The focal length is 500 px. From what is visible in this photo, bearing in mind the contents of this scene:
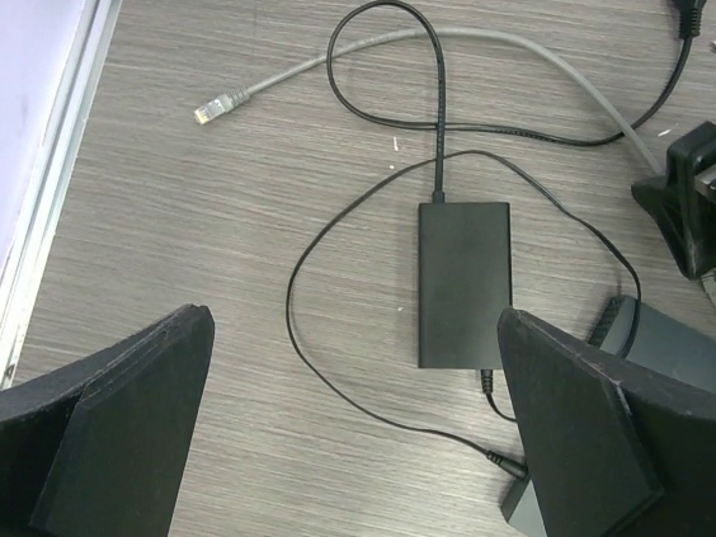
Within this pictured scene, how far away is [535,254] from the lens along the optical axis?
337mm

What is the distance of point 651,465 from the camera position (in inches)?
2.86

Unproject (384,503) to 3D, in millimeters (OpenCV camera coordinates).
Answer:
(17, 154, 328)

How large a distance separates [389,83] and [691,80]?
0.213m

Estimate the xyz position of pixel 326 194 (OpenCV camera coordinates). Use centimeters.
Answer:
(-2.2, -5.3, 35.9)

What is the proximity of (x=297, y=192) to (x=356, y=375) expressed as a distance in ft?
0.446

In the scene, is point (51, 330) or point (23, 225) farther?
point (23, 225)

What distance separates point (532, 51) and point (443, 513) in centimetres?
32.6

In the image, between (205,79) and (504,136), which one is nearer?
(504,136)

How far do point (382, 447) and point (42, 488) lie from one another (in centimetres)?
28.2

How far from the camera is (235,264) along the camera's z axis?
0.359m

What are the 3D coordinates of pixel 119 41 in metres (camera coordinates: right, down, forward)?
(-0.190, -0.181, 0.394)

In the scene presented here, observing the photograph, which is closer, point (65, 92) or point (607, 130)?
point (607, 130)

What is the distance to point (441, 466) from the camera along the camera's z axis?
0.327 m

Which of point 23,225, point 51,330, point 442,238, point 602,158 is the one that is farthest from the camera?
point 23,225

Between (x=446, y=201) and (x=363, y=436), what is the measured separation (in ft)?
0.558

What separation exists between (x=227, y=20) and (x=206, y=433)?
31.0cm

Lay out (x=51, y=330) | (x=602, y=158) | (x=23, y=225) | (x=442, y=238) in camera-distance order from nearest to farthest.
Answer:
(x=442, y=238)
(x=602, y=158)
(x=51, y=330)
(x=23, y=225)

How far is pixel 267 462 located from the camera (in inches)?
13.36

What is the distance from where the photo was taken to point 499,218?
12.13 inches

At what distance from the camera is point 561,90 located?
1.147 feet

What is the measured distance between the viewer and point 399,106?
14.22 inches

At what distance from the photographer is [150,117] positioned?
0.382 metres
